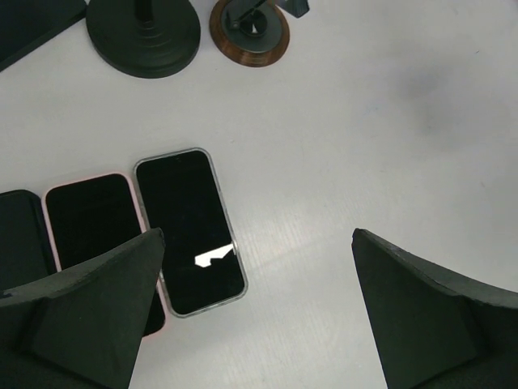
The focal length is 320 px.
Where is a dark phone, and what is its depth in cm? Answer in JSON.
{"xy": [202, 271], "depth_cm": 29.4}
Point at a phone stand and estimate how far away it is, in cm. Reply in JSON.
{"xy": [148, 38], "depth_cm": 31.7}
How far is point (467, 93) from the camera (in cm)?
42.8
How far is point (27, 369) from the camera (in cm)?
6.6
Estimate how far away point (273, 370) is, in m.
0.30
